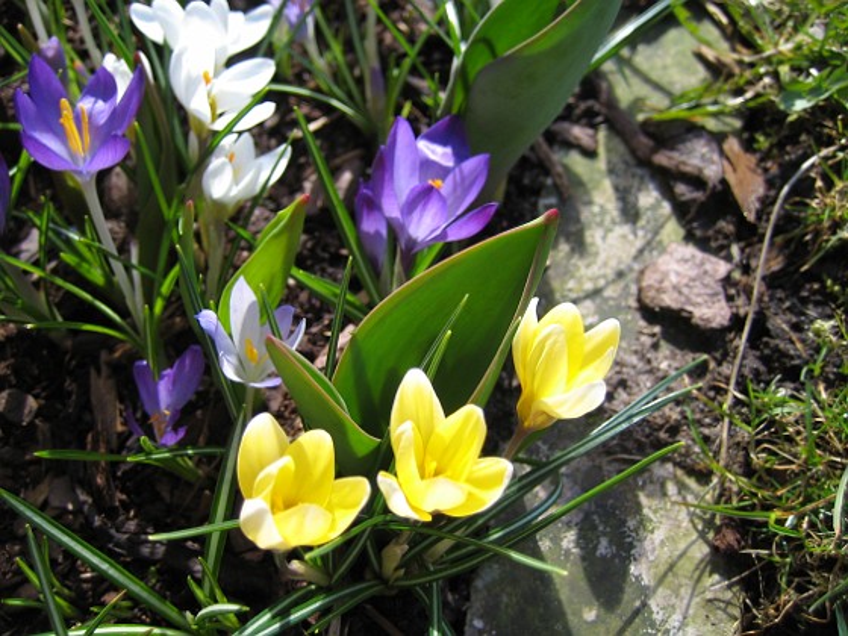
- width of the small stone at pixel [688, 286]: 1.1 in.
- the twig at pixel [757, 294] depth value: 23.3 in.
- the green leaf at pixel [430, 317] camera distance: 18.5 in.
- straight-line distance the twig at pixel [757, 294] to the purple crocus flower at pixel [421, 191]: 7.0 in.
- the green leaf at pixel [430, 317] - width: 1.7 in.
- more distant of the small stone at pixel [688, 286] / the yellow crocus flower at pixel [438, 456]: The small stone.
